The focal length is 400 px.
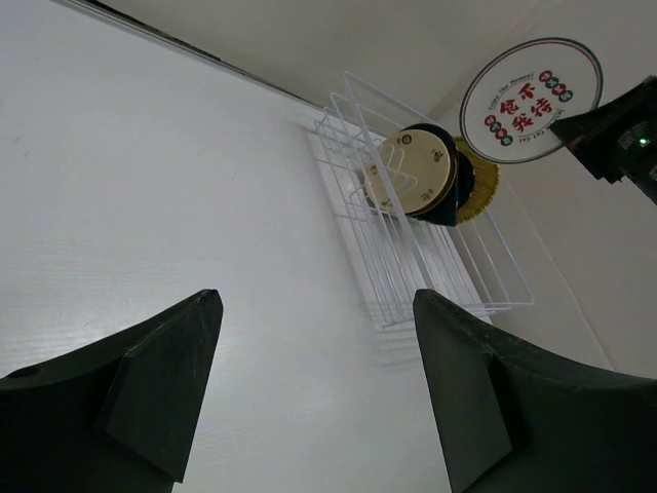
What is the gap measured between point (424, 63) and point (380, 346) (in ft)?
1.922

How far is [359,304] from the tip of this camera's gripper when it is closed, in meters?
0.399

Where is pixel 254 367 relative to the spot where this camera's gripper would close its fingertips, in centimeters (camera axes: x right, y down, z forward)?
(-6.9, 9.4, 23.6)

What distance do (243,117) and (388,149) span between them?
25.7 centimetres

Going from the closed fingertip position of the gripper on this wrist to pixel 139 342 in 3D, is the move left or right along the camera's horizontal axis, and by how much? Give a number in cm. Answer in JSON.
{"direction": "left", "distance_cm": 3.9}

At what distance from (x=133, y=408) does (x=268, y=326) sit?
34.2cm

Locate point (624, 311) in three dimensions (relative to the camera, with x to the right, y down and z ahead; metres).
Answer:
(0.496, 0.100, 0.673)

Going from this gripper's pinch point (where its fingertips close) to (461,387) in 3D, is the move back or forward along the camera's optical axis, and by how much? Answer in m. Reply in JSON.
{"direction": "back", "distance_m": 0.052}

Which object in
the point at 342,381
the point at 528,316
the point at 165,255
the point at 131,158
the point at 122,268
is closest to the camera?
the point at 122,268

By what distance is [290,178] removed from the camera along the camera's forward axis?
581mm

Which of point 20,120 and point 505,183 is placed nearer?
point 20,120

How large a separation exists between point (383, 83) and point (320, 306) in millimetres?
535

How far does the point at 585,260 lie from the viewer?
2.357ft

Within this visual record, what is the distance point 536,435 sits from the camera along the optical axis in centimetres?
6.2

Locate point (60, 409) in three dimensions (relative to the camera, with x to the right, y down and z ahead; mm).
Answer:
(-42, 25, 62)

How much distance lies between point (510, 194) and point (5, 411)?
88.7 centimetres

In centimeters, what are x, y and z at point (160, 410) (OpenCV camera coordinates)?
(-4.2, 3.9, 9.8)

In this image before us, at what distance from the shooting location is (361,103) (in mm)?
837

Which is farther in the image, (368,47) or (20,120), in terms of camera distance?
(368,47)

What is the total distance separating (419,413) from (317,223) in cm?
28.6

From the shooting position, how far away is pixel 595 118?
43.4 cm

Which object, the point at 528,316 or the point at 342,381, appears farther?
the point at 528,316

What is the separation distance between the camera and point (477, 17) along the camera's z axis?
0.743 metres

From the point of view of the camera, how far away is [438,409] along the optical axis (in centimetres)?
11.8

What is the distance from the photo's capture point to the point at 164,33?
0.566m

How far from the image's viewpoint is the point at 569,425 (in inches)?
2.13

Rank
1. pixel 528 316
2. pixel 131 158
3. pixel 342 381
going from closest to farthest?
pixel 131 158
pixel 342 381
pixel 528 316
